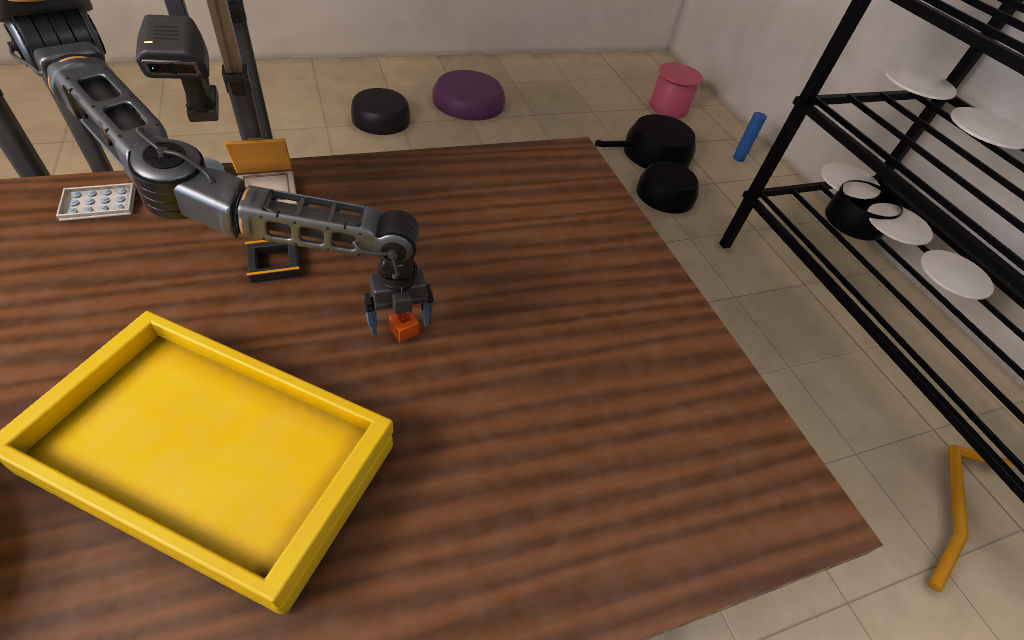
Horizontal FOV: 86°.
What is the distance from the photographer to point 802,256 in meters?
2.240

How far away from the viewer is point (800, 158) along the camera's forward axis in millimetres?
3216

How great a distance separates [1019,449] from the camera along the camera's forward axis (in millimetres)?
2121

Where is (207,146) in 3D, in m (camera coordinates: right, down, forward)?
(-1.505, -0.857, 2.705)

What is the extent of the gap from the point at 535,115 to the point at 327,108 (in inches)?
47.22

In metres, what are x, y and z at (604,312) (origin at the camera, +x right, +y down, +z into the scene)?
(0.209, -0.017, 1.237)

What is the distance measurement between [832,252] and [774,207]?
2.078 ft

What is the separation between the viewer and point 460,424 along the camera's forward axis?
3.303 feet

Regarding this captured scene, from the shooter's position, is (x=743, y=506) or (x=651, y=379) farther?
(x=651, y=379)

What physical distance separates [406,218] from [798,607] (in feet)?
5.327

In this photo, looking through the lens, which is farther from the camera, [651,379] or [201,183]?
[651,379]

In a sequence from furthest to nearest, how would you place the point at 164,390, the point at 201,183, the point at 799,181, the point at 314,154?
the point at 799,181 → the point at 314,154 → the point at 164,390 → the point at 201,183

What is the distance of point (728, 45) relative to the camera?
360.1 cm

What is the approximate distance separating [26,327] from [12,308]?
0.064 metres

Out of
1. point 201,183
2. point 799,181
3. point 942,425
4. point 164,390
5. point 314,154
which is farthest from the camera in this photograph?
point 799,181

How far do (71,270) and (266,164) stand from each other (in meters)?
0.465

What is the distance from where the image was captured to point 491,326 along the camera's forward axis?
1168mm

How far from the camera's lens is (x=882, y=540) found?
1804mm

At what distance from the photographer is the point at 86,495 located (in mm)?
760

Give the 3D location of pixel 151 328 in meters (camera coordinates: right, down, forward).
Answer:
(-0.635, 0.015, 0.964)

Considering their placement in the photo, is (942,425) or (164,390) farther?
(942,425)

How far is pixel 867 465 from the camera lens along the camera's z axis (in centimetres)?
198.6

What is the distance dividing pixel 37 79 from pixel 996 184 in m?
4.643
